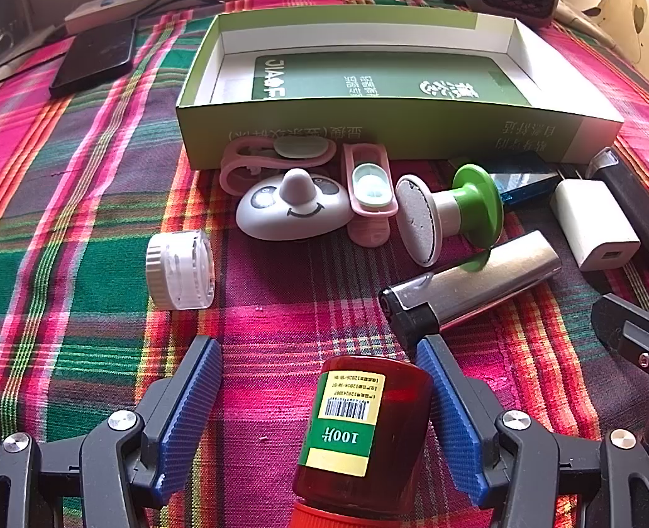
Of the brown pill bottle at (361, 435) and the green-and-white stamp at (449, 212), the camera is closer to the brown pill bottle.
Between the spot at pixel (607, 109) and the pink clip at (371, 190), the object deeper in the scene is the spot at pixel (607, 109).
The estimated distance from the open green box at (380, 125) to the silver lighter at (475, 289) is 8 centimetres.
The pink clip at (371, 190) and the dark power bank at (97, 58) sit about 28 centimetres from each other.
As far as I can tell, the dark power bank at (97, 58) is 26 centimetres from the camera.
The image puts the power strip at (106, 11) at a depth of 34 centimetres.
